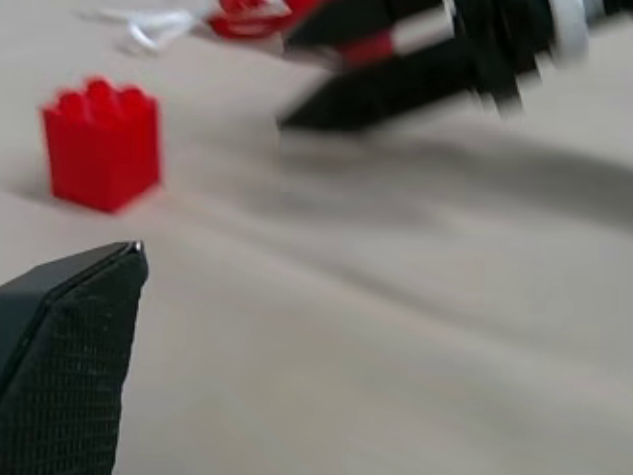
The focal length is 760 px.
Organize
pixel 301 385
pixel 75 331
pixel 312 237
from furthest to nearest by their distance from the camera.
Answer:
pixel 312 237, pixel 301 385, pixel 75 331

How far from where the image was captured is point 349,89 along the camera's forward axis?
281 millimetres

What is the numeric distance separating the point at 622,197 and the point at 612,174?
0.070ft

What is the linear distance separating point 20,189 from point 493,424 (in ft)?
0.655

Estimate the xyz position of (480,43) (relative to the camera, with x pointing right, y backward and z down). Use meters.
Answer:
(0.058, -0.267, -0.069)

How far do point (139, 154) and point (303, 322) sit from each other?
9.5cm

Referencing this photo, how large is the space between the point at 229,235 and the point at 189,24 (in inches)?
9.75

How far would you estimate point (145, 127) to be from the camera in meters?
0.277

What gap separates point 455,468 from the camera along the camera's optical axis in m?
0.187

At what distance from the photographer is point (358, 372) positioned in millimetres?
215

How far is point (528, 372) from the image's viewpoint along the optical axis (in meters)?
0.219

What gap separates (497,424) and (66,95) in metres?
0.180

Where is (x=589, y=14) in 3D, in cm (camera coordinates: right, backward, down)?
(9.9, -26.8, -8.1)

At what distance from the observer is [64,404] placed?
0.246 ft

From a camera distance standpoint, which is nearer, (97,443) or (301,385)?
(97,443)

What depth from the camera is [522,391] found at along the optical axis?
211 mm

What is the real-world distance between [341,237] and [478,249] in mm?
50

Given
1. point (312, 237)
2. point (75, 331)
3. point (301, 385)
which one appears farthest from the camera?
point (312, 237)

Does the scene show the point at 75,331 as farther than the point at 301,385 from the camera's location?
No

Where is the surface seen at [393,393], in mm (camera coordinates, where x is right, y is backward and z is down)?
(21, -208, 43)

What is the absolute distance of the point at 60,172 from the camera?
0.911 ft

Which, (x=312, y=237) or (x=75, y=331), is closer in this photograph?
(x=75, y=331)

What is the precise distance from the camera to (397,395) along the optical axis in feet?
0.681
